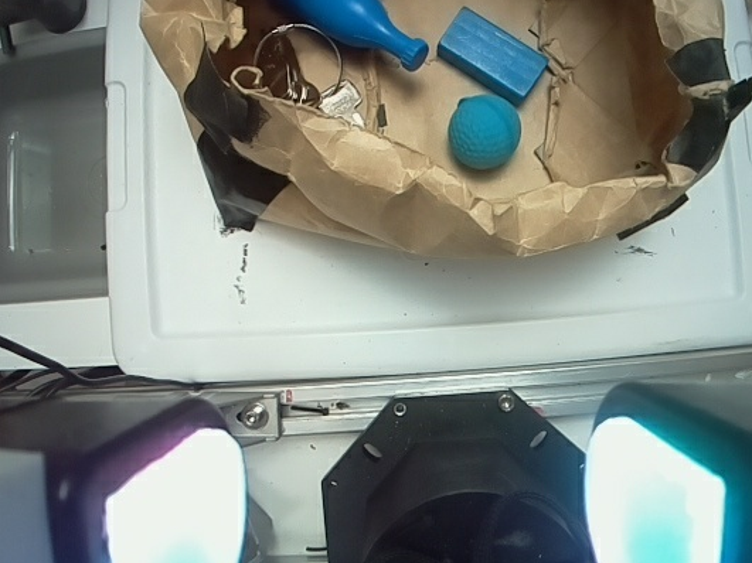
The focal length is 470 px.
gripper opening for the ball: 3.9 centimetres
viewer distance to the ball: 25.0 centimetres
